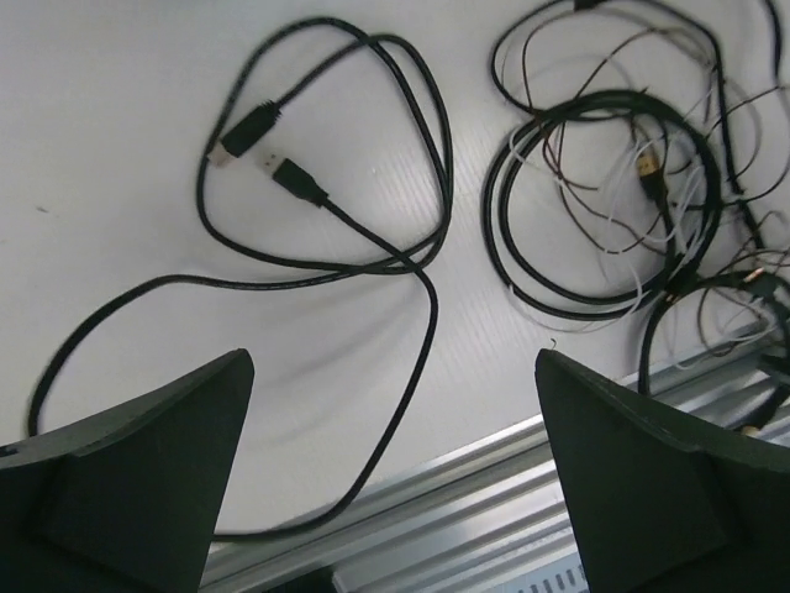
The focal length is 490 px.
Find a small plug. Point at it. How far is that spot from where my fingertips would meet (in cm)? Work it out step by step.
Where the fingertips would meet: pixel (392, 360), depth ≈ 14.9 cm
Small plug: pixel (242, 136), depth ≈ 29.8 cm
Ahead = object depth − fingertip depth = 29.8 − 14.9 = 14.9 cm
Right of the fingertips ≈ -9.4 cm
Down from the fingertips ≈ -12.0 cm
Straight-line distance = √(ahead² + right² + down²) = √(14.9² + (-9.4)² + (-12.0)²) = 21.3 cm
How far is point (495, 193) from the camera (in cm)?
32.9
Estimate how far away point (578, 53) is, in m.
0.31
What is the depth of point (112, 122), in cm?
29.7
